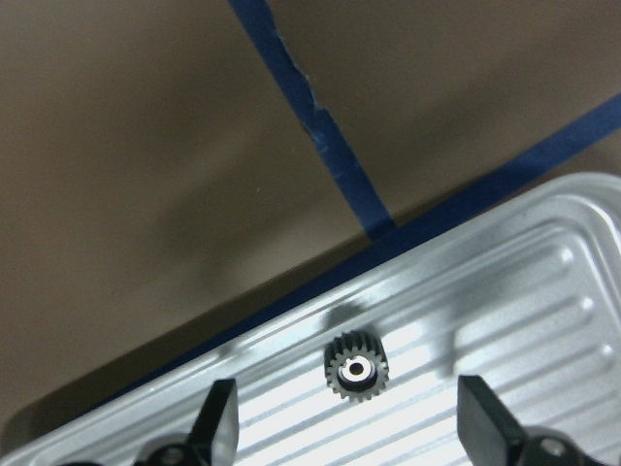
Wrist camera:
Find the offset of the silver ridged tray seen at (506, 281) from the fingertip point, expressed in the gripper frame. No need to be exact. 0.05 meters right; 0.04 meters up; 0.00 meters back.
